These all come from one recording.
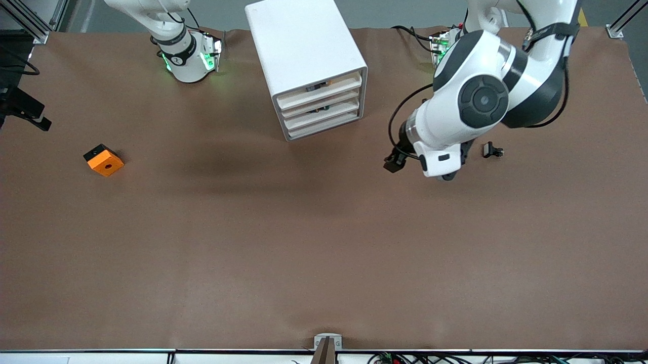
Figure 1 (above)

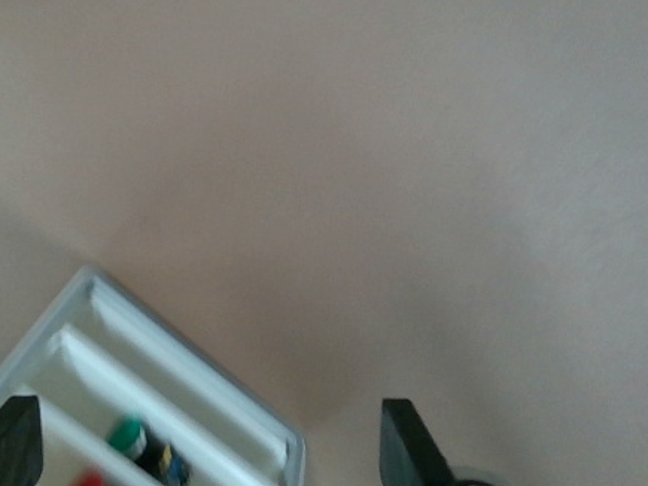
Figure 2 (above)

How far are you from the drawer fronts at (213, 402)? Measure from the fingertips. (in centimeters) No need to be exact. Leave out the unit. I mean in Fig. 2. 42
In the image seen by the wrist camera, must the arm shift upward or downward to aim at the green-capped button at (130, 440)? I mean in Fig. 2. down
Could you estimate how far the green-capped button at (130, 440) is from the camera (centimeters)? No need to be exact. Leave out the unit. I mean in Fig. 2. 49
